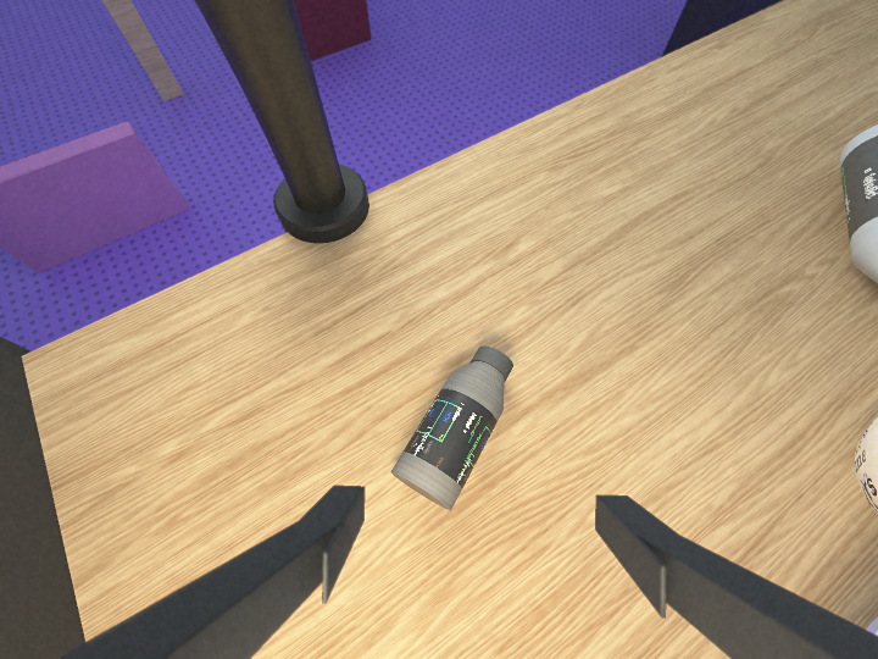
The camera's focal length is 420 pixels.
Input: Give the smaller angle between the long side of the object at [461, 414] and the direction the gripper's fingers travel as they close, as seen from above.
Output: 62°
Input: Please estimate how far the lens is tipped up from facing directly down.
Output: 27°
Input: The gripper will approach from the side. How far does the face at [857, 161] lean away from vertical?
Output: 8°
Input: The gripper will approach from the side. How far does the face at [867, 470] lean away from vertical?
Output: 22°
